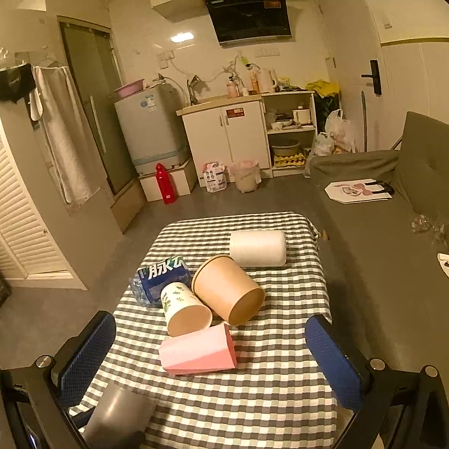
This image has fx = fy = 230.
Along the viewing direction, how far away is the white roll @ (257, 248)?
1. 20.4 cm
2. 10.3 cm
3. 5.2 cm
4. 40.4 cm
4

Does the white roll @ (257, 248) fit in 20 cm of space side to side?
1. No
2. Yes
2

